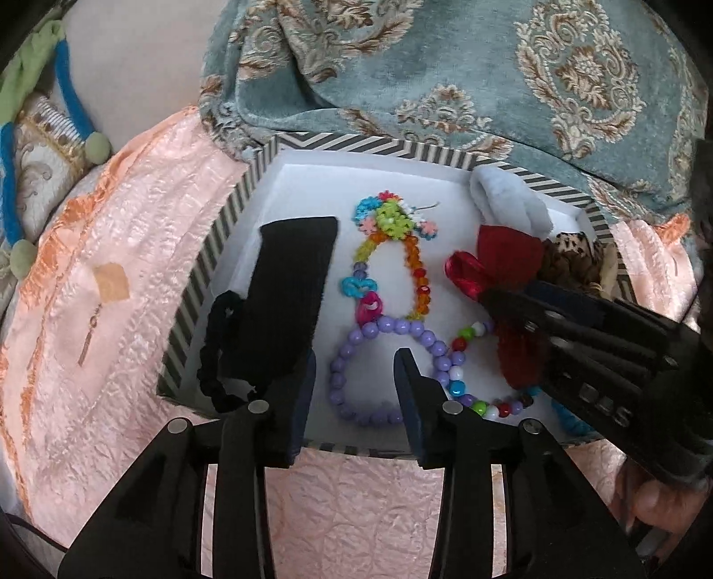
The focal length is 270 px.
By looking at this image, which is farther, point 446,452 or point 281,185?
point 281,185

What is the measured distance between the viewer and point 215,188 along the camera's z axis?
0.23 metres

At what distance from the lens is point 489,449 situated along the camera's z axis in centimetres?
6.1

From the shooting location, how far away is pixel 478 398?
14.0 centimetres

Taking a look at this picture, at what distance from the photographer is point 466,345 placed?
0.514ft

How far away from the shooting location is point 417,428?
0.243ft

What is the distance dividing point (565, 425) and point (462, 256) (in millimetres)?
137

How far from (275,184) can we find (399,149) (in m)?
0.11

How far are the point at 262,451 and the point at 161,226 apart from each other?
23.5cm

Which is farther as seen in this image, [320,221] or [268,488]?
[320,221]

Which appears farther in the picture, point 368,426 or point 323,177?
point 323,177

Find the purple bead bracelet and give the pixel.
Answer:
[379, 370]

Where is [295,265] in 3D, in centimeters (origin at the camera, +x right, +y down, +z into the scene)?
(-3.1, -1.4, 14.6)

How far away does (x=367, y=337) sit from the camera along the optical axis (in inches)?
6.21

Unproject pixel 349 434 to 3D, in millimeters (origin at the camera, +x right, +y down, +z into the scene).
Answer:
(-2, 77, 133)

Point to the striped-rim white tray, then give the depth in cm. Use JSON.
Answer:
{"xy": [357, 147], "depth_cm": 21.7}

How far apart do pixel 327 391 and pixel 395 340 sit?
4.9cm

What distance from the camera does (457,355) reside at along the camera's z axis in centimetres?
15.0

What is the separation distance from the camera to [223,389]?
0.13 metres
